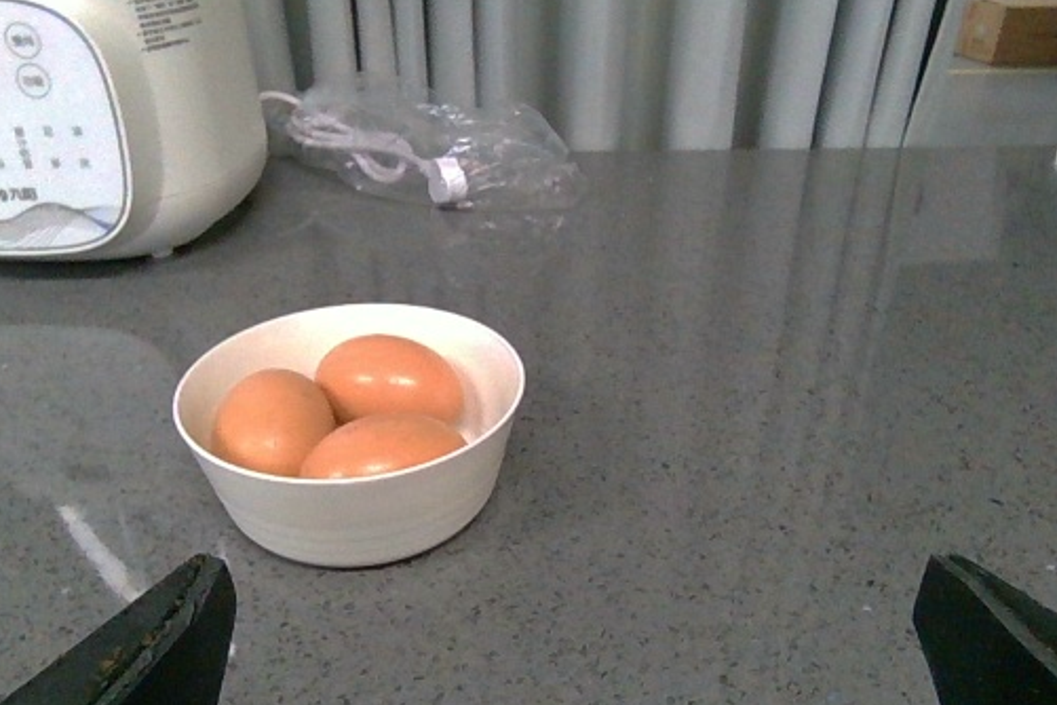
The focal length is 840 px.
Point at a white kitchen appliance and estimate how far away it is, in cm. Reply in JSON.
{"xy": [36, 53], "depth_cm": 41.0}
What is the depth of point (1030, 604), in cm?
8.6
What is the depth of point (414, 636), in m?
0.252
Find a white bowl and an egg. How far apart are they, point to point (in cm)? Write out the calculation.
White bowl: pixel (385, 518), depth ≈ 25.6 cm
Egg: pixel (275, 412), depth ≈ 28.2 cm
Gap across the image ≈ 5.1 cm
Depth gap = 28.2 - 25.6 = 2.6 cm
Straight-line distance = √(gap across the image² + depth gap²) = √(5.1² + 2.6²) = 5.7 cm
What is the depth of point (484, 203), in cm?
57.8
